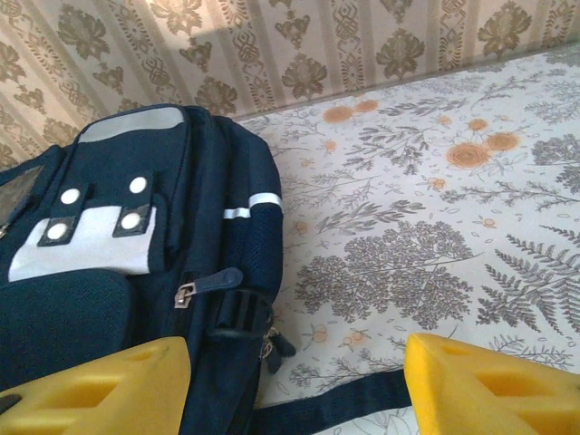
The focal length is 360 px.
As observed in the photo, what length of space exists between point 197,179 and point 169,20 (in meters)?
0.31

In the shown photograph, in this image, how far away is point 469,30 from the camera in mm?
487

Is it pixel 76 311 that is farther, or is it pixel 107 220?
pixel 107 220

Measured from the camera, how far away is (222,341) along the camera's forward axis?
0.22 meters

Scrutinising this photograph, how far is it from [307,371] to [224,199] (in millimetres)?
147

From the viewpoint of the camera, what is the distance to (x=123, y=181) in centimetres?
28.5

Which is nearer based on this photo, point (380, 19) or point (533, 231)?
point (533, 231)

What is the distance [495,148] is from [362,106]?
0.18 m

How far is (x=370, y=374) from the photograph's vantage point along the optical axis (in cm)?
25.6

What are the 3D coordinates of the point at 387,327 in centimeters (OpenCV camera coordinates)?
(7.4, 8.6, 27.6)

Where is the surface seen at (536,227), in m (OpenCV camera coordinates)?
(0.209, 0.009, 0.301)

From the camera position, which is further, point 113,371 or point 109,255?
point 109,255

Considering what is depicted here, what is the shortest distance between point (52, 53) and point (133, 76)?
0.11 meters

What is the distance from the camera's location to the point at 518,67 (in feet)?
1.51

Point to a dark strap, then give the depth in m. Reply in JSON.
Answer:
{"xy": [335, 398], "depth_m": 0.247}

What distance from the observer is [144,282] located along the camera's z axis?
0.23 metres

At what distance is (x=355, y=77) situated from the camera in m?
0.53

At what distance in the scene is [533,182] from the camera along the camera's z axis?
33.3 cm
